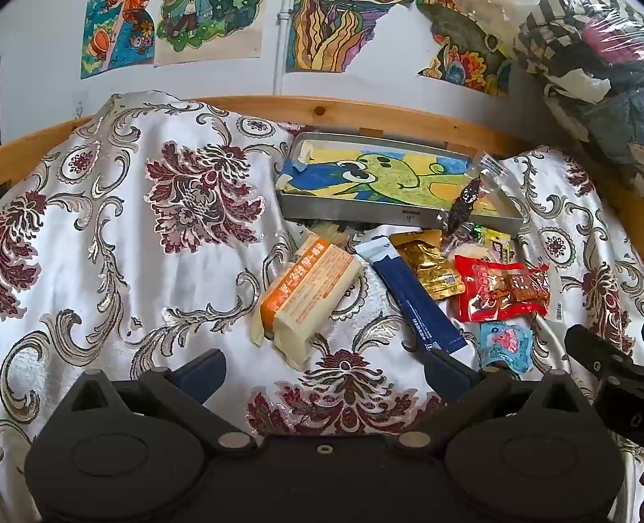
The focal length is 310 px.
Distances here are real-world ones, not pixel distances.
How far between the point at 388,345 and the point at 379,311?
0.036m

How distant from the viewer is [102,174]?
28.7 centimetres

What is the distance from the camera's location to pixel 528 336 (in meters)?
0.283

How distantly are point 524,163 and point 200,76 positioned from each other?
70.5 centimetres

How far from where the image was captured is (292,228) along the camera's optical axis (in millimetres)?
392

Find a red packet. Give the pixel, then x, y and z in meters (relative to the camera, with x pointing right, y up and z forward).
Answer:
[503, 286], at (0.210, -0.027, 0.312)

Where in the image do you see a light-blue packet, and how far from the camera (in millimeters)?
[507,344], 263 millimeters

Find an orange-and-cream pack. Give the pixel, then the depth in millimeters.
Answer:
[309,290], 262 millimeters

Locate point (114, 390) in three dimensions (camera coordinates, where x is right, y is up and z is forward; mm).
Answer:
(-61, -37, 69)

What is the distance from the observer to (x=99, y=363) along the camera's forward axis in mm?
194

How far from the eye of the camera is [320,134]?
55.7cm

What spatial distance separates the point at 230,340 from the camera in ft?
0.846

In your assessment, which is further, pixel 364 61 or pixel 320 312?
pixel 364 61

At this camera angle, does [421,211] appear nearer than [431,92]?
Yes

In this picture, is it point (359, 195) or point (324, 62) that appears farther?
point (324, 62)

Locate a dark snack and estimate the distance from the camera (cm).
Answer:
[466,200], 35.3 cm

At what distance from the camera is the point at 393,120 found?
560 mm

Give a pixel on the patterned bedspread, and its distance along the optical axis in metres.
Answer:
[116,241], 0.262 metres

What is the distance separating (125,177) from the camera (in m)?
0.294

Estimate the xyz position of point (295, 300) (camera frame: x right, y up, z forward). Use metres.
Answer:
(-0.022, -0.032, 0.253)

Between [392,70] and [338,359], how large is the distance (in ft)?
1.972

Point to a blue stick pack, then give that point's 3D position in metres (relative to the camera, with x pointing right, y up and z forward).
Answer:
(416,303), at (0.096, -0.042, 0.300)

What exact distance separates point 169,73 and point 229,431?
0.750 meters
